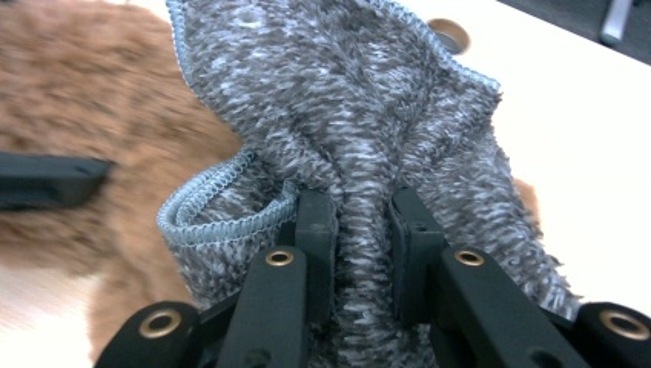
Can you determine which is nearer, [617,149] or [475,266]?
[475,266]

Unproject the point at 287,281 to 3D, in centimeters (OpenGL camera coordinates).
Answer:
(-0.7, -1.9, -6.5)

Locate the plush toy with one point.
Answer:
(85, 85)

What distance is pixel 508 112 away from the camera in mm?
291

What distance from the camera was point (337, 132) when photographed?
0.308 ft

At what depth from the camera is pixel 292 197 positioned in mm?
97

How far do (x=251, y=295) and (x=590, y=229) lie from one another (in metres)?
0.288

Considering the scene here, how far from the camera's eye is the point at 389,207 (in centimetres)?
9.1

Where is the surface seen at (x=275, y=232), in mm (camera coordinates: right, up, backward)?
(-14, -14, -96)

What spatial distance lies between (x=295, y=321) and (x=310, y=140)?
54 mm

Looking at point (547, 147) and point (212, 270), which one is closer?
point (212, 270)

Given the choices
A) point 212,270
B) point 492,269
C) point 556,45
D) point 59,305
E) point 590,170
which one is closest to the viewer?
point 492,269

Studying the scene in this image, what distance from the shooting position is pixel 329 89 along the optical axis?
0.095 m

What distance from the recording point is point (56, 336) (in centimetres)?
18.4

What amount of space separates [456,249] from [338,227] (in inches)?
1.19

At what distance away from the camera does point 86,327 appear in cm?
18.7

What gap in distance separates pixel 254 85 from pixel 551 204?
0.258 m

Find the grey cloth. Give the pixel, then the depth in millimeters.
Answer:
[361,115], 96 millimeters

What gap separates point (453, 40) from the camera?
324 mm
